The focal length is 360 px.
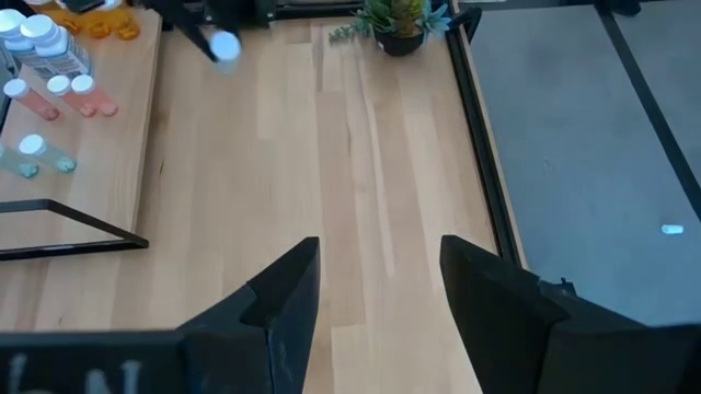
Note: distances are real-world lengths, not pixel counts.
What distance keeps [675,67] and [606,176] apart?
78.6 cm

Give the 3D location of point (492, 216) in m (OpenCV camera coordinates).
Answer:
(0.208, 0.030, 0.511)

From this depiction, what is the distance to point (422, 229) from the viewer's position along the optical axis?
50.7 cm

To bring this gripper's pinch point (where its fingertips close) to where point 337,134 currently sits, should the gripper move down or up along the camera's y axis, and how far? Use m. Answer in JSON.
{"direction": "up", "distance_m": 0.116}

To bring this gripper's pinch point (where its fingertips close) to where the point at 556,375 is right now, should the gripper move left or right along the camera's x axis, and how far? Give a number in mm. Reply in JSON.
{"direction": "right", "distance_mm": 23}

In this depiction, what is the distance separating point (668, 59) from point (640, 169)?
0.689m

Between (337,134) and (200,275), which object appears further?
(337,134)

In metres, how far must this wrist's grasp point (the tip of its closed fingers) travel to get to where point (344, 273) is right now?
0.384

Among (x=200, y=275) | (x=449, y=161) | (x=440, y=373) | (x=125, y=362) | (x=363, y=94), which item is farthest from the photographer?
(x=363, y=94)

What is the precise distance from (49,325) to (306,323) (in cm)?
54.0

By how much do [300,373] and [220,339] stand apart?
0.157 ft

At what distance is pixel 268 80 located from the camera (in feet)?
1.950

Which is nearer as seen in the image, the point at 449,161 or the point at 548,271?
the point at 449,161

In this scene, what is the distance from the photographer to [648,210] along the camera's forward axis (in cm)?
144.4

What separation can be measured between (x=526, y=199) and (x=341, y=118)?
115.4 cm

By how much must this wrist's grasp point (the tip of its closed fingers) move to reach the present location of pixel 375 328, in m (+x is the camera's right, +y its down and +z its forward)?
(0.023, 0.155, 0.348)

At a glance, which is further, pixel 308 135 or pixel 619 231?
pixel 619 231

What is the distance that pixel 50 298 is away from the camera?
1.511 ft

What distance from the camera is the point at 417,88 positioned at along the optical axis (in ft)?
1.948

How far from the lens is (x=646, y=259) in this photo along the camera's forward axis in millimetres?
1376

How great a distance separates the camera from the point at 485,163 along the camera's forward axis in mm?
534

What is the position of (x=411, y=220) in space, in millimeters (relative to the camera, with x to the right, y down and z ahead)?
(90, 36, 511)

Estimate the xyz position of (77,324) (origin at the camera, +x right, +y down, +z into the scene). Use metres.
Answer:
(-0.352, 0.167, 0.450)

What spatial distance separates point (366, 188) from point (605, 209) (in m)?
1.378

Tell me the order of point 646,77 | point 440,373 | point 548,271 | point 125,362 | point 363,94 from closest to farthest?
point 125,362 → point 440,373 → point 363,94 → point 548,271 → point 646,77

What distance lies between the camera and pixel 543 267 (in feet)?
4.431

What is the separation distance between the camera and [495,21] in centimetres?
178.3
